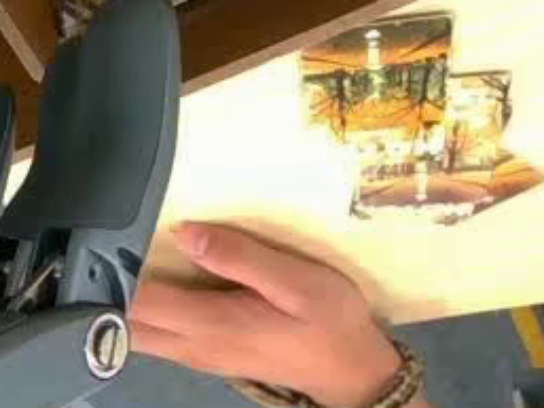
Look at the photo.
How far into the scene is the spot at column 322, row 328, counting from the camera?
447 millimeters.
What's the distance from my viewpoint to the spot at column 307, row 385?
463 millimeters.
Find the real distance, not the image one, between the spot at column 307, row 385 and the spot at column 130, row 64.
349 millimeters.
